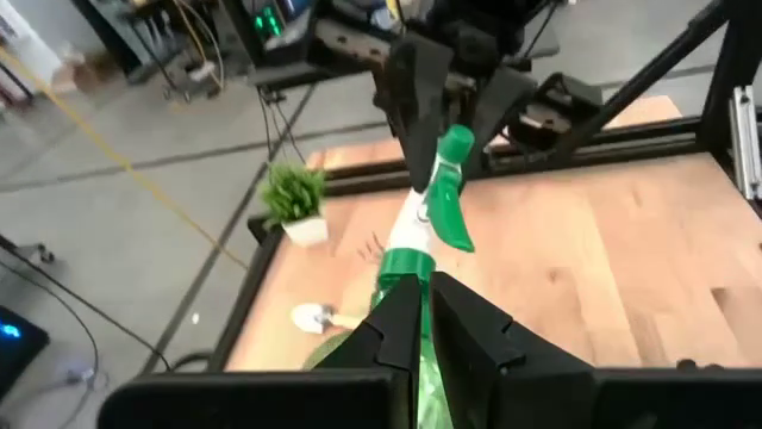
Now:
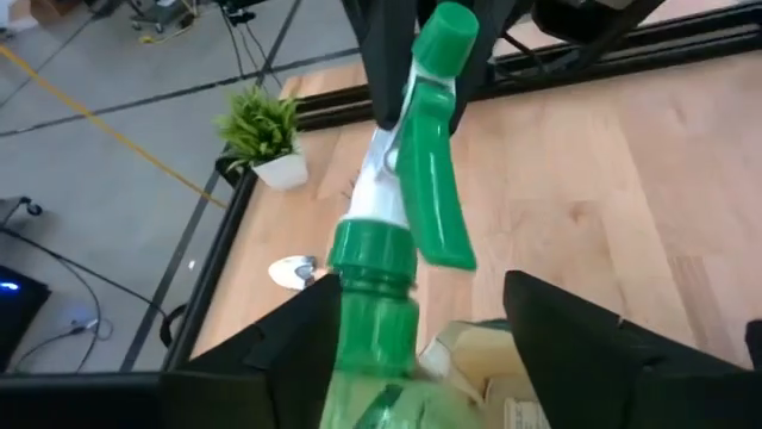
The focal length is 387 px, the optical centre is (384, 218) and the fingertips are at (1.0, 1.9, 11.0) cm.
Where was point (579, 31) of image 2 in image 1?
[540, 141]
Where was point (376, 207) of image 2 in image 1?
[413, 241]
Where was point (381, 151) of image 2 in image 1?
[415, 206]
